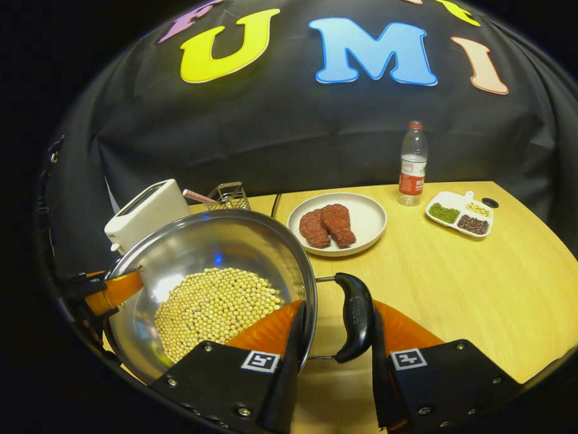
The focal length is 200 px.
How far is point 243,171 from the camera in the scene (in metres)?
0.563

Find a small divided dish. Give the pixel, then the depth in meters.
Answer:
(459, 215), 0.319 meters

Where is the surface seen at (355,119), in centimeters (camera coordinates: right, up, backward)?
(15.6, 28.7, -43.4)

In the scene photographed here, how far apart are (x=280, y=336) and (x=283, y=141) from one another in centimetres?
51.0

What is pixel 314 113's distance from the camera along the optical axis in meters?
0.444

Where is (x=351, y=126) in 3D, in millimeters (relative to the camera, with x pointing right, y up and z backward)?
(149, 269, -447)

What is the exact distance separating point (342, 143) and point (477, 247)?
43.2 centimetres

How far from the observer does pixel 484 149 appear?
35.8 centimetres

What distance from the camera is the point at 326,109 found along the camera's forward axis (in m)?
0.433

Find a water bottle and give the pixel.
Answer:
(413, 163)

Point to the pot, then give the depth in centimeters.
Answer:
[211,241], 24.6 centimeters

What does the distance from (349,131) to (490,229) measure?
1.476ft

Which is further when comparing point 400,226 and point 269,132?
point 269,132

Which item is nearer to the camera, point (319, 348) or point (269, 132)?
point (319, 348)

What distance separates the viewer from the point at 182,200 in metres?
0.433

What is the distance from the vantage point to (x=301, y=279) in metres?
0.144

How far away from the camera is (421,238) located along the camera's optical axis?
0.320 metres

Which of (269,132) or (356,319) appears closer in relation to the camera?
(356,319)

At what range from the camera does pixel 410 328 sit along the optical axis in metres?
0.074

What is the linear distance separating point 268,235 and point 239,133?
43.2 centimetres

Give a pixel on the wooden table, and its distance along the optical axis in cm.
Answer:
(478, 284), 19.1 cm
